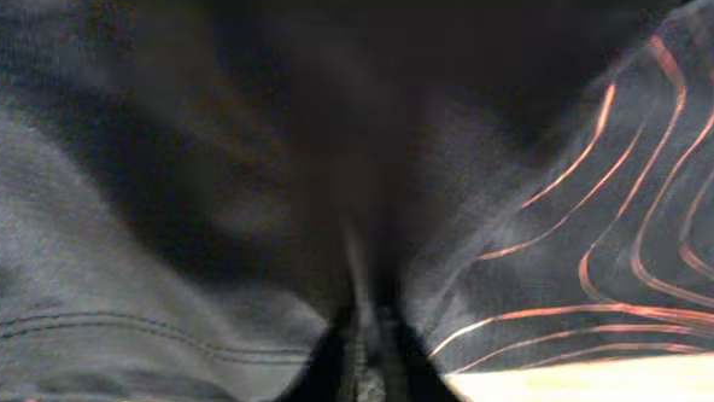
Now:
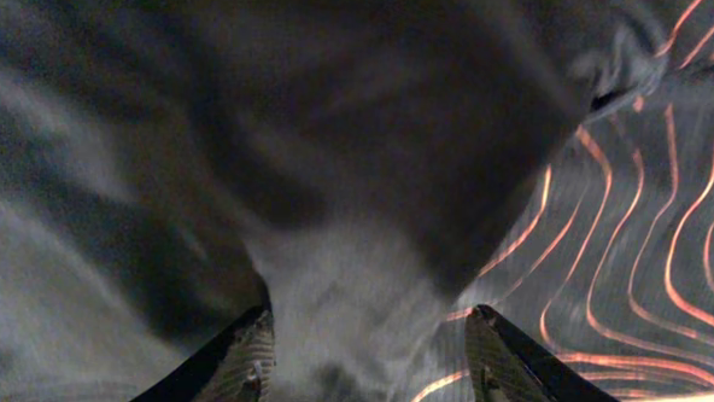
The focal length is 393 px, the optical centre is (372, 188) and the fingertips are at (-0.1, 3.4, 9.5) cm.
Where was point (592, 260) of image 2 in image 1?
[648, 196]
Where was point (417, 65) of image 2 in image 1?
out of view
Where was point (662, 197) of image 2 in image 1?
out of view
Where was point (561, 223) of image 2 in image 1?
[618, 151]
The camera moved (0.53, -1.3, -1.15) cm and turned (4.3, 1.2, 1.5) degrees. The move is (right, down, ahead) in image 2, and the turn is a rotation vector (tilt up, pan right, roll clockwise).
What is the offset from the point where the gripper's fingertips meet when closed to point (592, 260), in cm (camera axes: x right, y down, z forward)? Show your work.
Same point in image 1: (648, 196)
Lens distortion: small
With the camera's turn undone = (648, 196) rotated by (-4.3, -1.2, -1.5) degrees = (637, 218)
Shift in x = 637 - 592 = 45 px
Pixels from centre = 637 - 372 = 265 px
Depth = (focal length × move right - pixels from centre × move ahead) / shift = (393 × 0.53 - 265 × (-1.15)) / 45 = (208.29 - (-304.75)) / 45 = 513.04 / 45 = 11.4 cm
Right of the camera = (x - centre x) × depth / focal length = (592 - 372) × 11.4 / 393 = 6.4 cm
Down from the camera = (y - centre y) × depth / focal length = (260 - 188) × 11.4 / 393 = 2.1 cm
From the fingertips = (right, down, depth) - fingertips = (6.4, 2.1, 11.4) - (-0.1, 3.4, 9.5) = (6.5, -1.3, 1.9) cm
Is that point where the fingertips would close? no
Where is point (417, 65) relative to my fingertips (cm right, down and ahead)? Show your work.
Same point in image 1: out of view, so can't triangulate
Estimated depth ≈ 8.5 cm
Right of the camera = (x - centre x) × depth / focal length = (417 - 372) × 8.5 / 393 = 1.0 cm
Down from the camera = (y - centre y) × depth / focal length = (65 - 188) × 8.5 / 393 = -2.7 cm
From the fingertips = (right, down, depth) - fingertips = (1.0, -2.7, 8.5) - (-0.1, 3.4, 9.5) = (1.1, -6.1, -1.0) cm
Is that point where the fingertips would close? no
